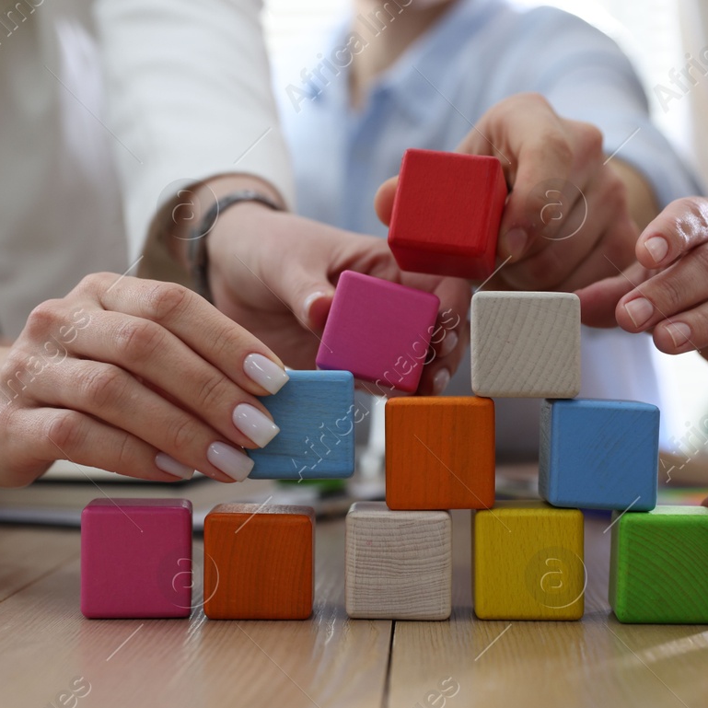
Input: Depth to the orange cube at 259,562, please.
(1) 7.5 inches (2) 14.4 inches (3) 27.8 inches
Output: (2)
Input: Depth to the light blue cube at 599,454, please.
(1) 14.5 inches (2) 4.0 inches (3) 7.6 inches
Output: (1)
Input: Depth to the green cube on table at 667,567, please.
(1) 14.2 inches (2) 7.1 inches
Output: (1)
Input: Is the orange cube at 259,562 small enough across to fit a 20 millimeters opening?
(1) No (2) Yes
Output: (1)
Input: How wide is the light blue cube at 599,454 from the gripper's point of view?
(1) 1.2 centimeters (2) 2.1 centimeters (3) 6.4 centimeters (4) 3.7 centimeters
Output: (4)
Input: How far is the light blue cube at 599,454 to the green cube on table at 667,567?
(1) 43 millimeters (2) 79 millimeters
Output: (1)
